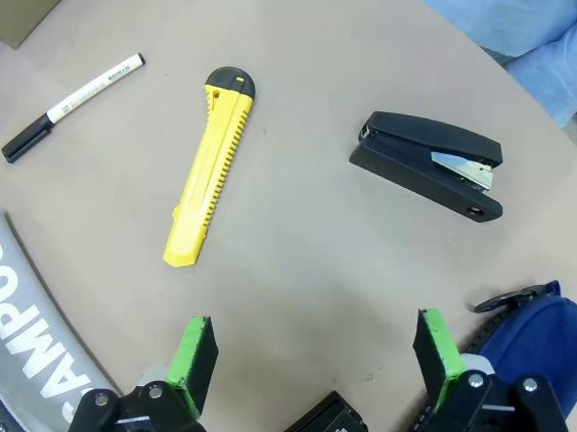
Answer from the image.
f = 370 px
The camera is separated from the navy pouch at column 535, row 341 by 212 millimetres.
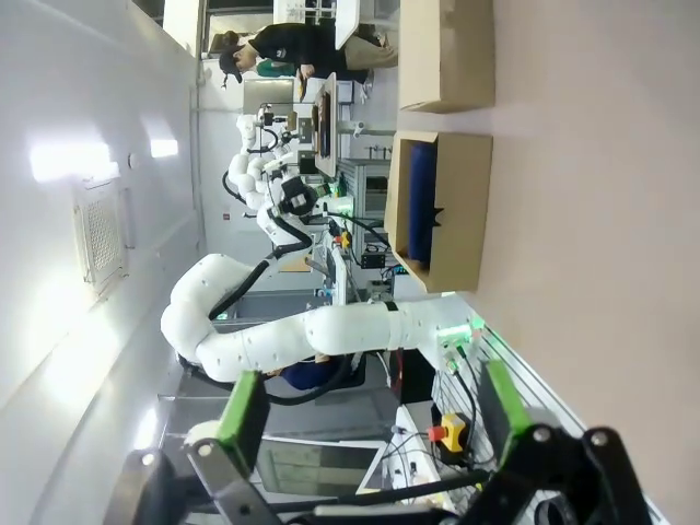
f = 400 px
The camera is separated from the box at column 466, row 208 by 549 millimetres.
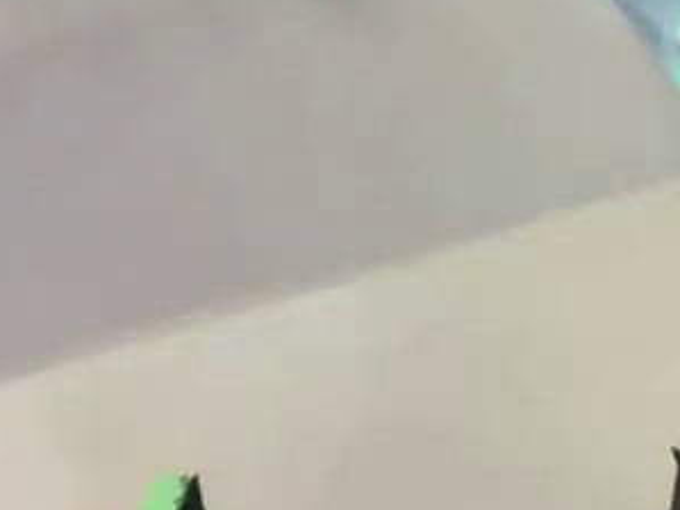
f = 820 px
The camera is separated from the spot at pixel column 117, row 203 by 464 millimetres.
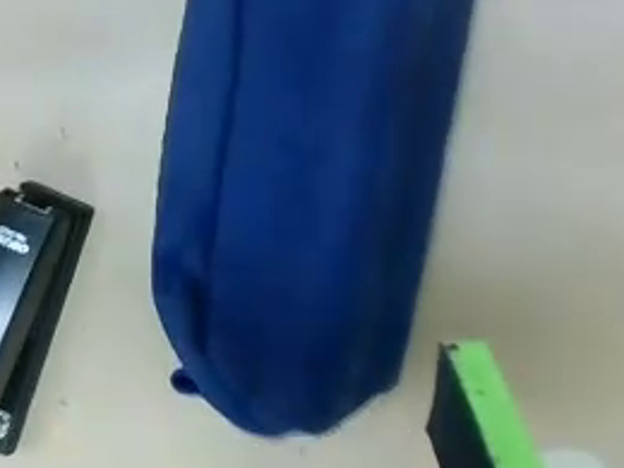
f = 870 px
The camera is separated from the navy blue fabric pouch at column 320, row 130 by 242 millimetres.
